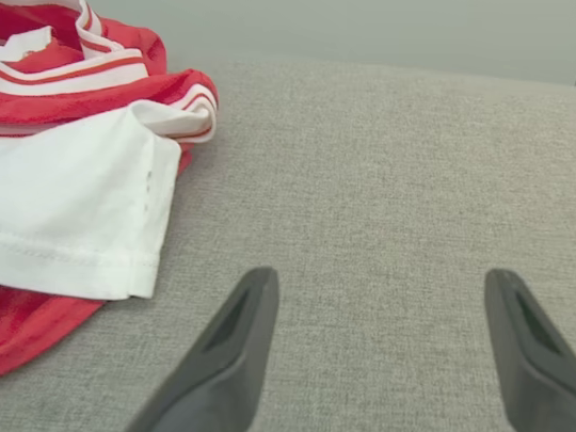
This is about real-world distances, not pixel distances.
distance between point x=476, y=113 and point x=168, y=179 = 0.197 meters
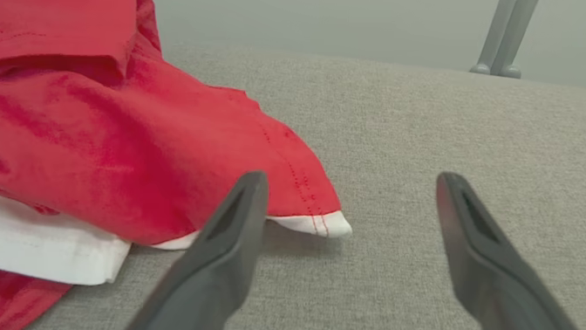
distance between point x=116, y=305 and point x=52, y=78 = 0.104 meters
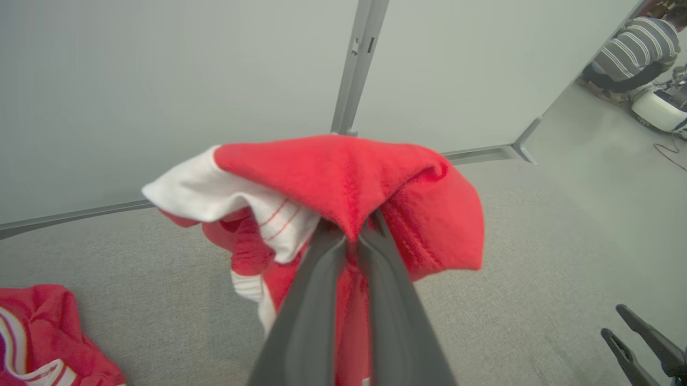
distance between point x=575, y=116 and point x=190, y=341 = 2.389 meters
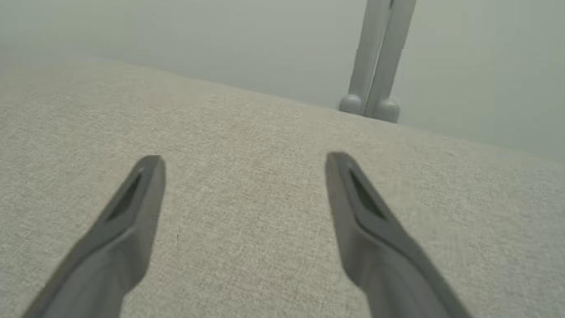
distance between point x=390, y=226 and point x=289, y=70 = 0.662 meters
